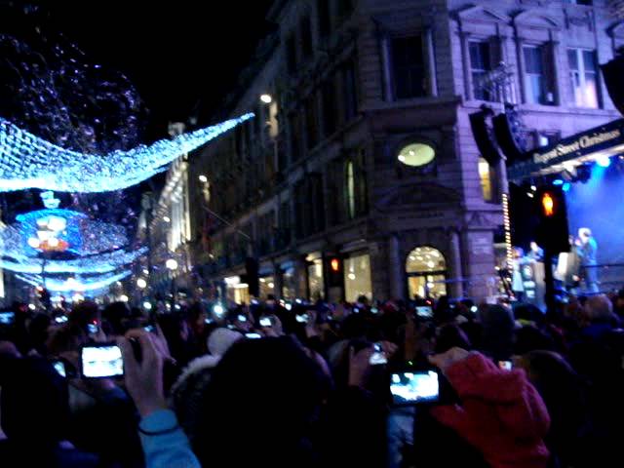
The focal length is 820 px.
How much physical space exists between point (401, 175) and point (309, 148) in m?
10.7

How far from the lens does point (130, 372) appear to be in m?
2.77

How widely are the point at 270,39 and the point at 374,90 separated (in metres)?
16.5

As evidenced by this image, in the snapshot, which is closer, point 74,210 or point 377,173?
point 377,173

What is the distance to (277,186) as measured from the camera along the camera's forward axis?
4472 centimetres

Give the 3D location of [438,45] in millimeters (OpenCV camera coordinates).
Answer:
(4440, -6634, 28703)

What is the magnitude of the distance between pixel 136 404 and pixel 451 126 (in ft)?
87.8

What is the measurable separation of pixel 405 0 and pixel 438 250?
29.2 ft

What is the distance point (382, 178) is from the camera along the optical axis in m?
29.0

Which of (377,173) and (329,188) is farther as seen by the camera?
(329,188)

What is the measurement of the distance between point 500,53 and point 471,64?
46.5 inches

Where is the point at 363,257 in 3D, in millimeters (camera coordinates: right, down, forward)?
(2004, 935, 31953)

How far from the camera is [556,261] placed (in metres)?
22.0

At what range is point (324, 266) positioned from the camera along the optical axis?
35.9m

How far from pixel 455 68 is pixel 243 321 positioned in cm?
1963

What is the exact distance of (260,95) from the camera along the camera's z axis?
47.7 metres

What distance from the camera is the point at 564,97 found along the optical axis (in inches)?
1200

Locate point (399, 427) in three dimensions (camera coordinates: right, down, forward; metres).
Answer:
(0.43, 0.96, 4.04)

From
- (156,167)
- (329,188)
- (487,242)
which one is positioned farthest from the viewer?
(329,188)

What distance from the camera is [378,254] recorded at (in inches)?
1148

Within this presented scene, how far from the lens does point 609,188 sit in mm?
21469

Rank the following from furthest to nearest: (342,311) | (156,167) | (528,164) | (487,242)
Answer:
(487,242) > (528,164) > (156,167) > (342,311)
